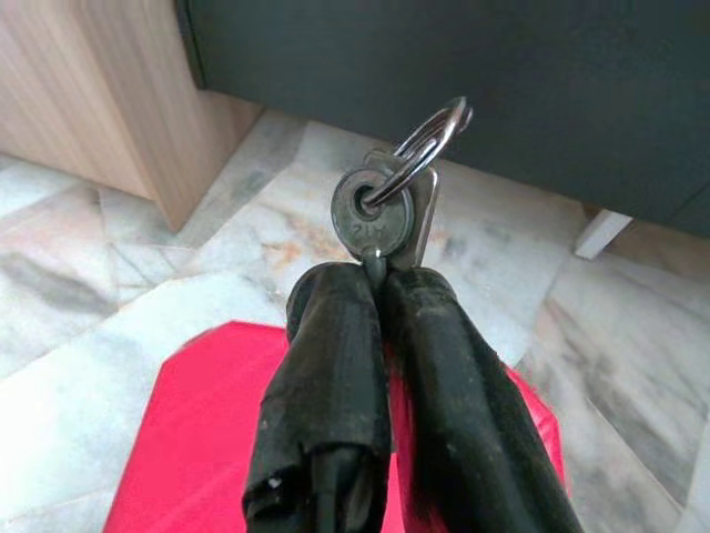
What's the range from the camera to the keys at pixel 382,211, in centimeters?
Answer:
9.1 centimeters
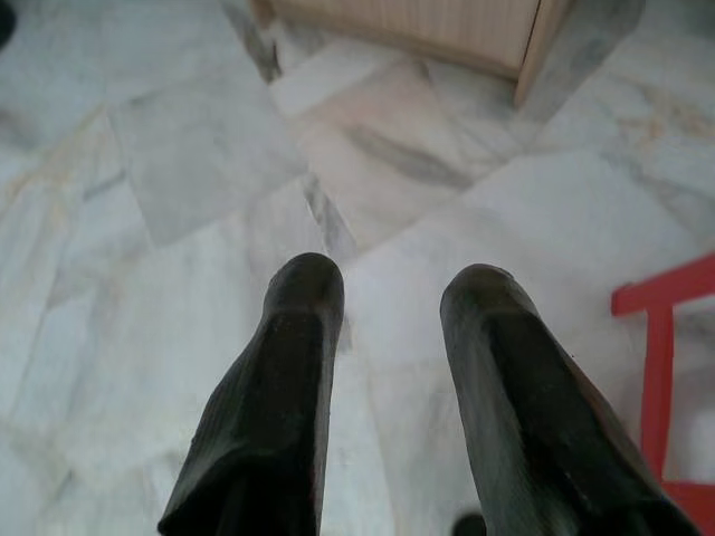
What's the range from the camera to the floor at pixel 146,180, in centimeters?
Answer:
88.1 centimeters
